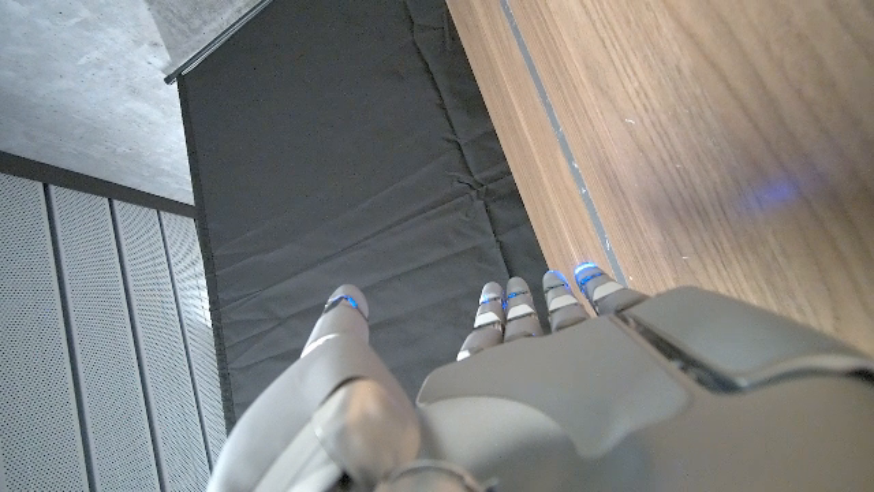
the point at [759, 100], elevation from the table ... 0 millimeters
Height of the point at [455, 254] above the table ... 151 millimeters
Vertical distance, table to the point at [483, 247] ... 91 millimeters
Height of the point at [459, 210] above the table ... 113 millimeters
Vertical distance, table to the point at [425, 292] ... 245 millimeters
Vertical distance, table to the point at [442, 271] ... 193 millimeters
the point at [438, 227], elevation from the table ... 168 millimeters
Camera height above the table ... 113 millimeters
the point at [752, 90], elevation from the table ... 0 millimeters
